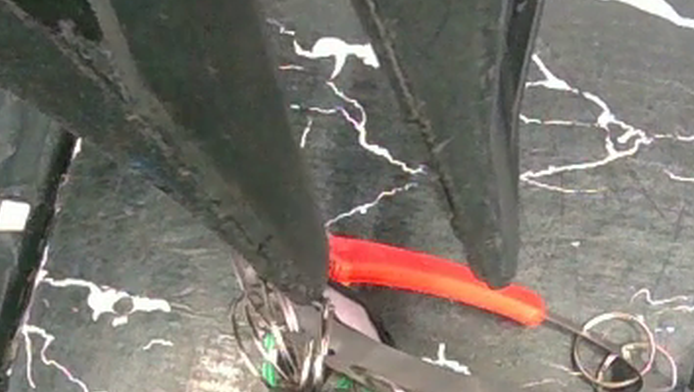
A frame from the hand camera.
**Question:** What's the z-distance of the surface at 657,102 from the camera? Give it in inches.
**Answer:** 10.6 inches.

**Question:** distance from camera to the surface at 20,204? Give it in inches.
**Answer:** 11.0 inches.

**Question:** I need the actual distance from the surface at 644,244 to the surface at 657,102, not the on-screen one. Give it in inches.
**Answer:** 1.8 inches.

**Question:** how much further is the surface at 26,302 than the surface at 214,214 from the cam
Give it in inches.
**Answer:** 5.6 inches.

